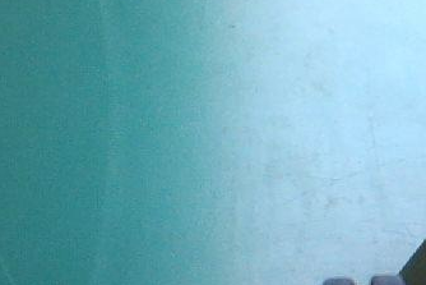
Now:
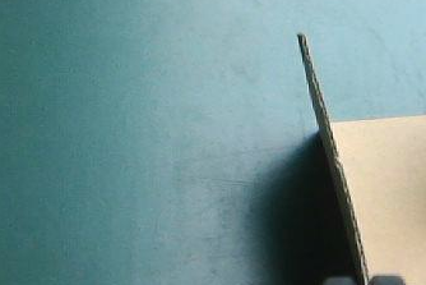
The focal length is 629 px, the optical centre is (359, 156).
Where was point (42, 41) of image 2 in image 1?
[160, 66]
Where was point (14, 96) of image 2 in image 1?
[139, 110]
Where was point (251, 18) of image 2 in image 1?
[327, 42]
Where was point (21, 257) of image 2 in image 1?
[146, 236]
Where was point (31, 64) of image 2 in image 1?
[151, 85]
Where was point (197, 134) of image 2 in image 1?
[283, 139]
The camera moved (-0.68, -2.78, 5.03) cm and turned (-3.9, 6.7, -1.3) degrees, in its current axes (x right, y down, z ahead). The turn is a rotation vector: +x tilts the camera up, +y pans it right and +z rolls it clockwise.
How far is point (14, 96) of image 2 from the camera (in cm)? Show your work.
Same point in image 1: (139, 110)
Lens distortion: too large to triangulate
Estimated depth ≈ 31.6 cm
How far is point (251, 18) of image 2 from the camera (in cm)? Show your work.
Same point in image 1: (327, 42)
Lens distortion: small
With the camera's turn undone = (327, 42) rotated by (3.9, -6.7, 1.3) degrees = (255, -6)
Parallax in y = -6 - 18 = -24 px
Pixels from centre = -6 - 156 = -162 px
Depth = (focal length × move down - pixels from centre × move ahead) / parallax = (629 × (-2.78) - (-162) × 5.03) / (-24) = (-1748.62 - (-814.86)) / (-24) = -933.76 / (-24) = 38.9 cm
